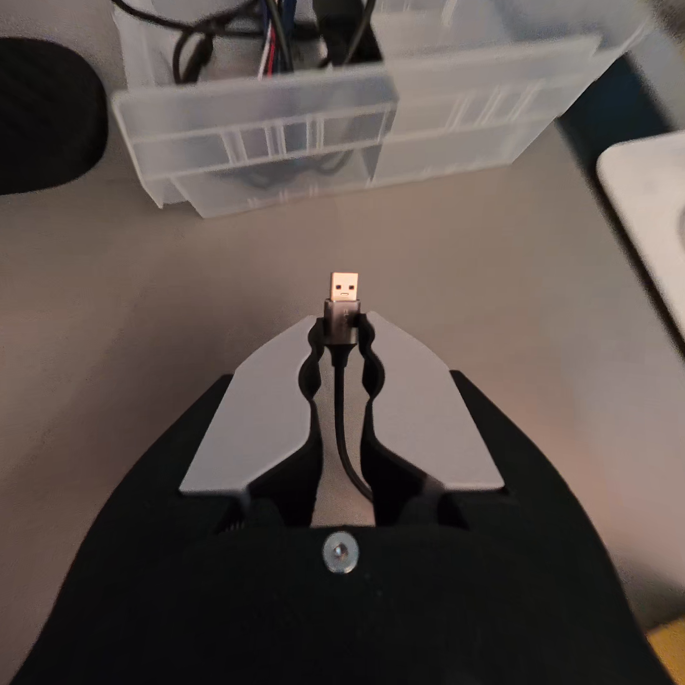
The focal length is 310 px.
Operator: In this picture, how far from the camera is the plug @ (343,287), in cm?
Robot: 14.1
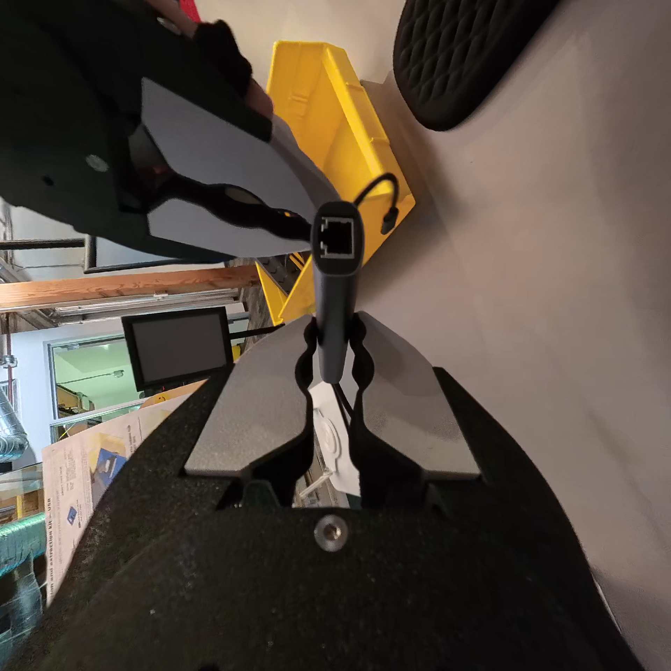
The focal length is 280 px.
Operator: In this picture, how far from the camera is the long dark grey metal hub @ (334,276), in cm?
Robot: 7.8
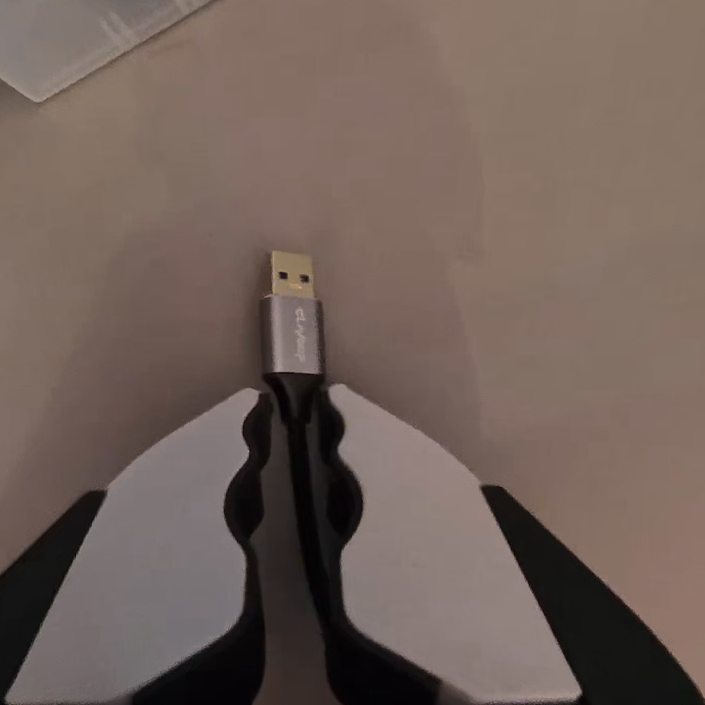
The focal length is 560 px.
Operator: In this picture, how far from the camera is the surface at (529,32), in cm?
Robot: 16.0
